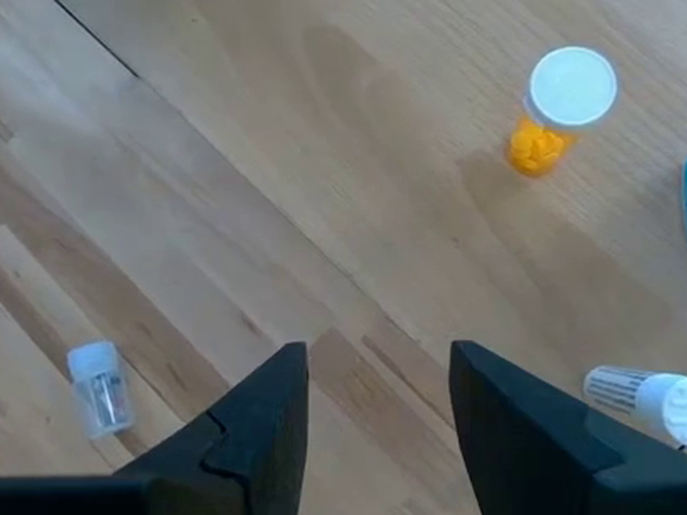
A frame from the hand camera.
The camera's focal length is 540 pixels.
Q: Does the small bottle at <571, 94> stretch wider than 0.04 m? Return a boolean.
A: False
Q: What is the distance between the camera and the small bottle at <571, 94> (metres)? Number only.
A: 0.169
